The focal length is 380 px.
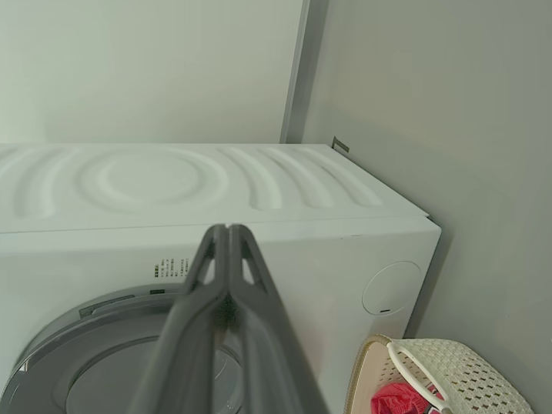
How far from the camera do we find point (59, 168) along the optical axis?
49.0 cm

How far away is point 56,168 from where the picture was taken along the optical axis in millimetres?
492

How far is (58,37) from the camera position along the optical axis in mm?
636

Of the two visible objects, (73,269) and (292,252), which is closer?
(73,269)

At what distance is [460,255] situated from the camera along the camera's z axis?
554 mm

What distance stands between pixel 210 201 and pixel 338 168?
0.252m

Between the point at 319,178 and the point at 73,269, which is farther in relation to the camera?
the point at 319,178

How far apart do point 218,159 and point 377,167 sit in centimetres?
27.1

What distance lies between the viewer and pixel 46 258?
0.363 m

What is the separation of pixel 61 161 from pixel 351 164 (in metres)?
0.468

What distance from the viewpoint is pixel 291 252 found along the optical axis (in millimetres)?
477

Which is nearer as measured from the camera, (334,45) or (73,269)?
(73,269)

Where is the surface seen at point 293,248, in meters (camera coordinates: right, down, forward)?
(0.020, 0.051, 0.476)

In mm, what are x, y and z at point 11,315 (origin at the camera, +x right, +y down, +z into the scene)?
(-289, 120, 376)

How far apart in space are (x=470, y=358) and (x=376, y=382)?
0.153 metres

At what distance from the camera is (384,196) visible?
23.37 inches

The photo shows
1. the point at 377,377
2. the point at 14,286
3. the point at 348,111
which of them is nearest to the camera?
the point at 14,286

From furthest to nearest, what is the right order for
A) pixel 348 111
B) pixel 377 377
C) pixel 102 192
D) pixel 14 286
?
pixel 348 111, pixel 377 377, pixel 102 192, pixel 14 286

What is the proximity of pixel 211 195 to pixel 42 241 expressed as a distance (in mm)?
217

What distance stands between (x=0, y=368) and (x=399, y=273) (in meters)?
0.530

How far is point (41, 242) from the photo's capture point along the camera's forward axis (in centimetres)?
36.9

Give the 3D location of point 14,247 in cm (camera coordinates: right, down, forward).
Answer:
(-26.9, 4.2, 35.3)

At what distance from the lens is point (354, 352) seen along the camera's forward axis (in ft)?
2.078
